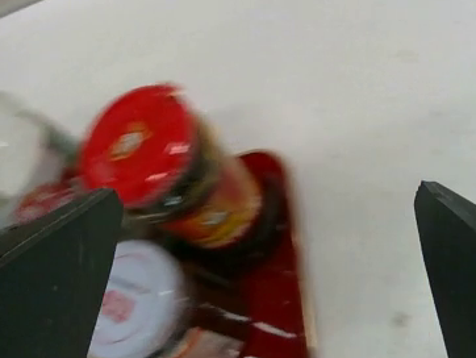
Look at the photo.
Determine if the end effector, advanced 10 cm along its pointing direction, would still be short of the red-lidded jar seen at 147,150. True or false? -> False.
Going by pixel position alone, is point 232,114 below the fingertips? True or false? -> False.
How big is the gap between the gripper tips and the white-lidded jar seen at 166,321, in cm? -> About 14.0 cm.
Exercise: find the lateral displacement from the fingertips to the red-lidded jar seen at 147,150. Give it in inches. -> Left 2.4 in.
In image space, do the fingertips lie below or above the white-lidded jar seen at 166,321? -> Above.
